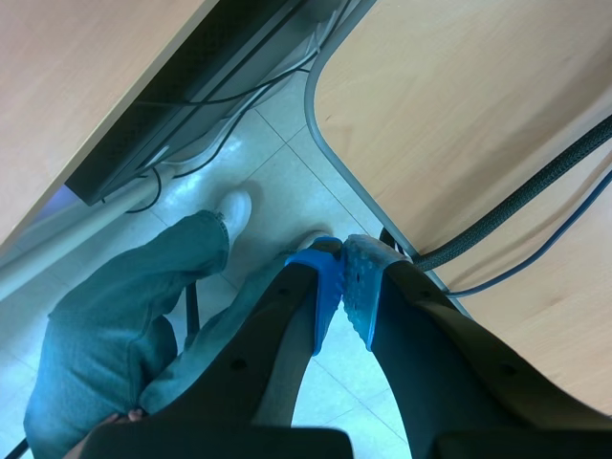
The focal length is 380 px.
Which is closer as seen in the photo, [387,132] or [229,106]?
[387,132]

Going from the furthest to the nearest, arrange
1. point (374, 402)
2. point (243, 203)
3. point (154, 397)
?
point (374, 402)
point (243, 203)
point (154, 397)

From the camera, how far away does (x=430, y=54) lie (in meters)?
0.267

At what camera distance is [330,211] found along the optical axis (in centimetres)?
104.8

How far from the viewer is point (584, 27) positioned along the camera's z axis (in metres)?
0.255

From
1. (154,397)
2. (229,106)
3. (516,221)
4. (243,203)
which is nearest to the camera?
(516,221)

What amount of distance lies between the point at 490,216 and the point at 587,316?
0.524ft

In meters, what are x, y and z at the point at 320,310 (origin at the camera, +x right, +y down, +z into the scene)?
(0.003, 0.021, 0.108)

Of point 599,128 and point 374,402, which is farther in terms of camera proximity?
point 374,402

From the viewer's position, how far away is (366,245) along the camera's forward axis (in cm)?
11.8

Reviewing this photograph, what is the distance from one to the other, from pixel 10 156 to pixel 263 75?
562mm

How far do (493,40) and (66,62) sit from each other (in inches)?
12.81

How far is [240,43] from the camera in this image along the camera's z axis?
43.8 centimetres

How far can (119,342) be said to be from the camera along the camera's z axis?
2.192ft

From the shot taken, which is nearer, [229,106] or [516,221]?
[516,221]

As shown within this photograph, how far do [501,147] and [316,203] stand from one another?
762 millimetres

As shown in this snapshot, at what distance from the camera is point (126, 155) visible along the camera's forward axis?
490 mm

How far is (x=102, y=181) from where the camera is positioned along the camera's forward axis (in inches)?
19.70

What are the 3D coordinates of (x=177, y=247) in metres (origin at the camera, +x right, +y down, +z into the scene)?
(-0.284, 0.022, 0.809)

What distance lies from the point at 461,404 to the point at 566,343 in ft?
1.204

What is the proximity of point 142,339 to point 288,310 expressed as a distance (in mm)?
717

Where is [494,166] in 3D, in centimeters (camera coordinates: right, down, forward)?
(14.6, -5.5, 29.4)

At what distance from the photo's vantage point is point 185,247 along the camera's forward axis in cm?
81.9
